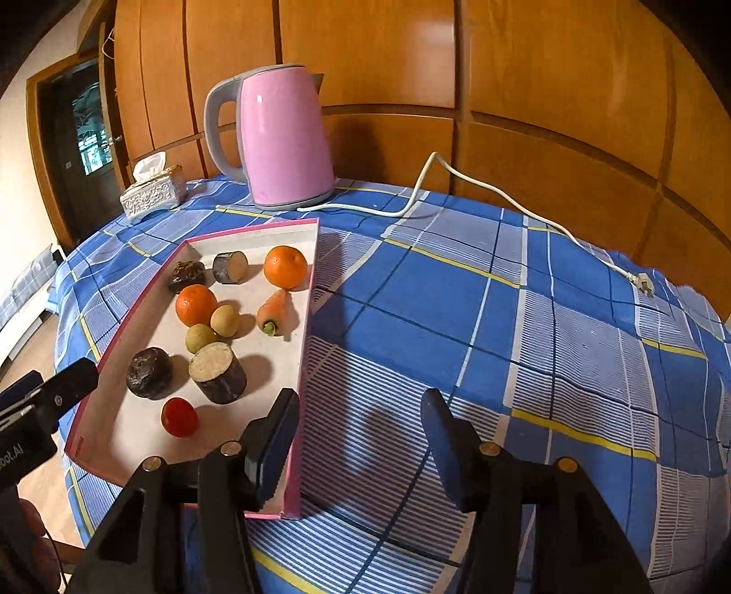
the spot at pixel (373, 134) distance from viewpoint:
0.450 metres
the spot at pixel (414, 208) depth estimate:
0.401 metres
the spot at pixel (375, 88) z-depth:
0.382 metres
